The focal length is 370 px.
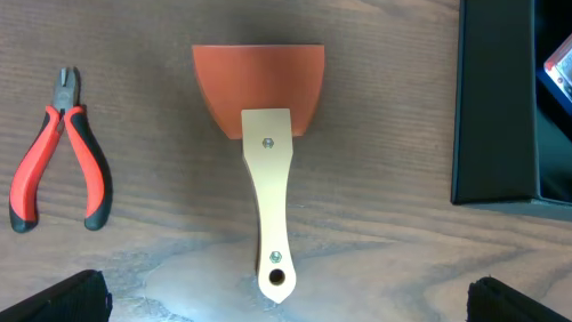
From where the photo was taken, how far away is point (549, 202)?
8.02 inches

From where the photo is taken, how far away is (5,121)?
0.25 meters

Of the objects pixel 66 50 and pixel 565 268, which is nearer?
pixel 66 50

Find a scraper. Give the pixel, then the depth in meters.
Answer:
[263,94], 0.263 meters

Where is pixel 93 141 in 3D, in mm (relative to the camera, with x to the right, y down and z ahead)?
(-129, -13, 249)

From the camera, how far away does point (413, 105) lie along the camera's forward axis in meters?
0.29

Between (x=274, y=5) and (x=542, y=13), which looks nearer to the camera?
(x=274, y=5)

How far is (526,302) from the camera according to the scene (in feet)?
0.25

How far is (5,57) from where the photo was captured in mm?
254

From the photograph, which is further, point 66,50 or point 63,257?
point 66,50

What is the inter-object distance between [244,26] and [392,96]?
125 millimetres

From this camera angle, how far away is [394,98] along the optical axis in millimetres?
287

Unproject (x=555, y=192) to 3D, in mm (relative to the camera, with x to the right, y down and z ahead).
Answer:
(215, 25, 290)

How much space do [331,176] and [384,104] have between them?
7.1 centimetres

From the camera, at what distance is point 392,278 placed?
0.26 meters

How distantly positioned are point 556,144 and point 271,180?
0.24m

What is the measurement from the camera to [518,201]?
0.21 metres

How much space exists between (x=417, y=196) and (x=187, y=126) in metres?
0.18
